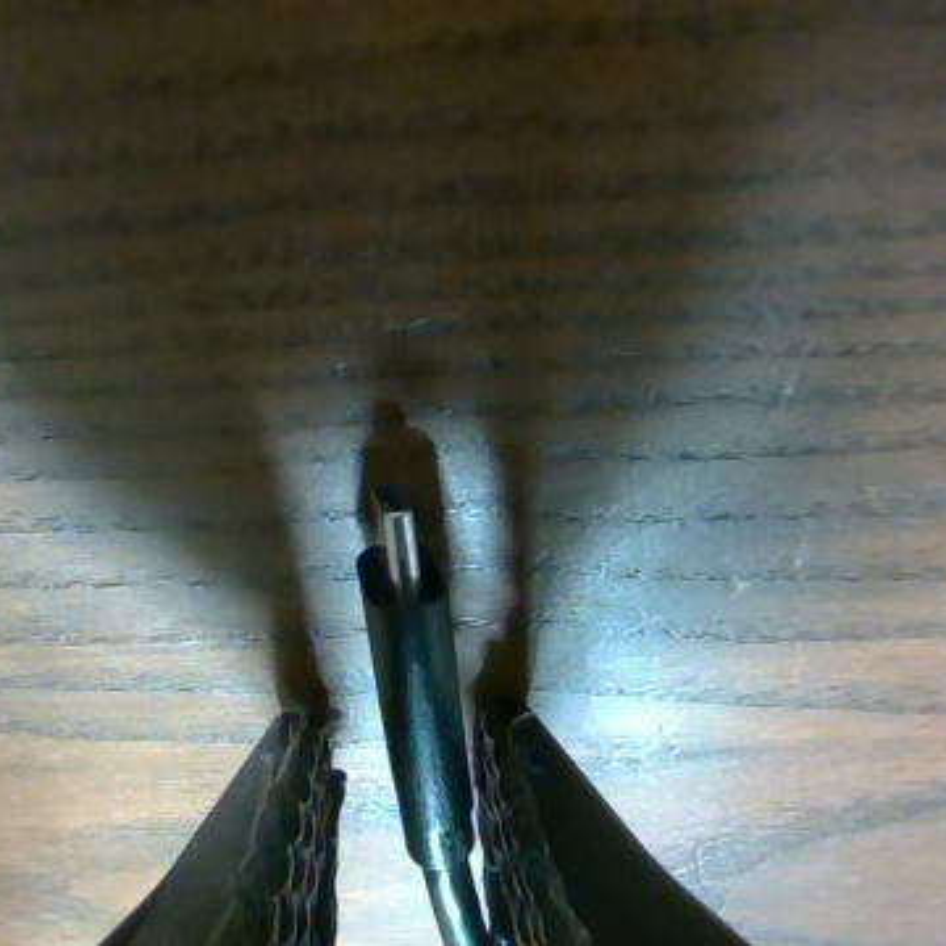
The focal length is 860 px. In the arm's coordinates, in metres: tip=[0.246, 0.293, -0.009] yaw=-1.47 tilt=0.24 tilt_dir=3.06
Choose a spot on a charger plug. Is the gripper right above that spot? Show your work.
Charger plug: at (411, 631)
Spot straight below the gripper: (379, 782)
Error right in the image: about 0.003 m
Error up in the image: about 0.025 m
Image right, in the arm's axes = (cos(yaw), sin(yaw)) = (cos(-1.47), sin(-1.47)) = (0.101, -0.995)
Image up, in the arm's axes = (-sin(yaw), cos(yaw)) = (0.995, 0.101)
Move = error right * image right + error up * image up = 0.003 * (0.101, -0.995) + 0.025 * (0.995, 0.101) = (0.025, 0.000) m
Target = tip + move = (0.246, 0.293) + (0.025, 0.000) = (0.271, 0.293) m
Distance to move = sqrt(0.025^2 + 0.000^2) = 0.025 m
Lined up (within 0.02 m)? 0.025 >= 0.02, so no
